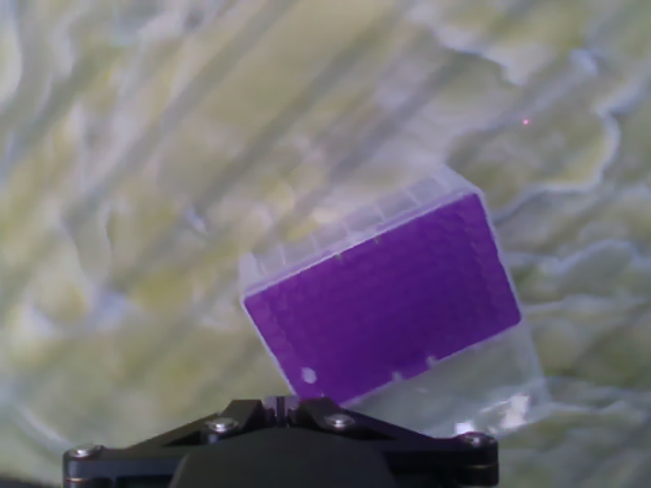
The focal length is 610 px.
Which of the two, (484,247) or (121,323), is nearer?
(484,247)

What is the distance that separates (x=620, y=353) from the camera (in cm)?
39.1

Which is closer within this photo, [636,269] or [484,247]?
[484,247]

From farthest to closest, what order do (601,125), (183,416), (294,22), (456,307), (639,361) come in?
(639,361), (183,416), (601,125), (456,307), (294,22)

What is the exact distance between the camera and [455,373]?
0.376 metres

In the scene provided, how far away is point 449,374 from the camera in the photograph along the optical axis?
0.376 meters

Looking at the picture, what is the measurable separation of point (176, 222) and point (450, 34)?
0.528ft

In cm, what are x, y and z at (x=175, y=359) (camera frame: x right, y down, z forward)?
(-8.4, 6.5, 34.0)

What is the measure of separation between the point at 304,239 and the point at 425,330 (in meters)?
0.077

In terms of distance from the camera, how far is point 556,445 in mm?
413

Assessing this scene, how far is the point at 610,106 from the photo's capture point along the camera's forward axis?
32.1cm

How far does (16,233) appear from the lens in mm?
295

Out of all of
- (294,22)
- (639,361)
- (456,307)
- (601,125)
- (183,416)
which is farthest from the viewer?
(639,361)

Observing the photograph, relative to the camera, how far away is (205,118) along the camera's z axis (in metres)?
0.288

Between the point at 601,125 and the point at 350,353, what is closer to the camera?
the point at 350,353

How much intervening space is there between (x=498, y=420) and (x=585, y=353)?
0.222 feet

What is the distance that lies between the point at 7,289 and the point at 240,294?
11.9 centimetres

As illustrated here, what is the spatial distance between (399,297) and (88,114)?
0.169 m

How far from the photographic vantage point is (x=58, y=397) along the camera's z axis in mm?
336

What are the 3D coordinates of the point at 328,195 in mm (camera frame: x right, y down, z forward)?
(2, -25, 315)

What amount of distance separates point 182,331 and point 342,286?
0.333 ft

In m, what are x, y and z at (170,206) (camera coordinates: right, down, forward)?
(-0.078, -0.019, 0.303)

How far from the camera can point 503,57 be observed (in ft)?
0.984
